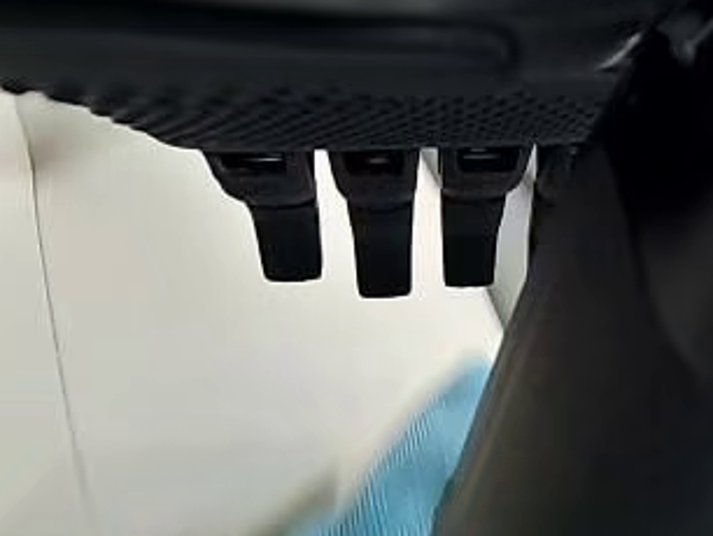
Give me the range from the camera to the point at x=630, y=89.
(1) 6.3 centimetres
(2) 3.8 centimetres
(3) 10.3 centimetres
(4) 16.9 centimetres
1
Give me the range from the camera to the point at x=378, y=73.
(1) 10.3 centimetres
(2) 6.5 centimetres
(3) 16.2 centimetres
2
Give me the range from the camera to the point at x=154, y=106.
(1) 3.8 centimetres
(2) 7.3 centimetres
2
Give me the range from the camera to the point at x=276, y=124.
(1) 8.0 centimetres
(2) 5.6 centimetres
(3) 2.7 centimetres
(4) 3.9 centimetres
1
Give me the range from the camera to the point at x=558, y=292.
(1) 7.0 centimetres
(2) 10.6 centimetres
1
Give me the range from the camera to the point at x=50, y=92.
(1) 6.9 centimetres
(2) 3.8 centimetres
1
